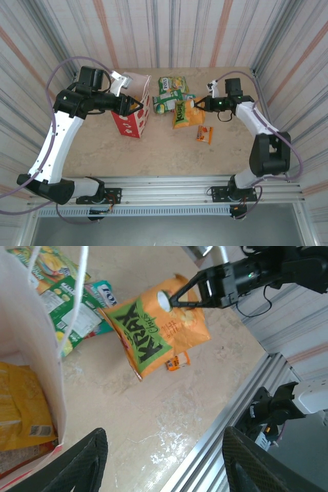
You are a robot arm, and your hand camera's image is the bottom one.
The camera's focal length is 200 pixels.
The camera is separated from the yellow packet located at (21, 410) by 11 inches.
The camera's distance to the spot at (22, 405) comes out to 11 inches.
In the depth comparison of the orange packet located at (153, 330) and the teal packet located at (105, 293), the closer one is the orange packet.
